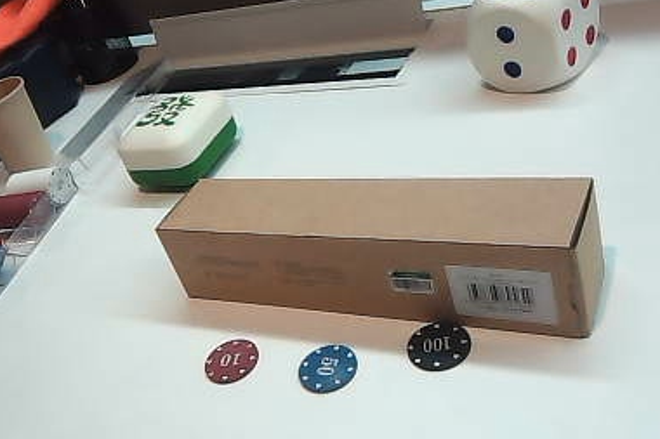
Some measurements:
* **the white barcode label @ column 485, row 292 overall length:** 59 mm
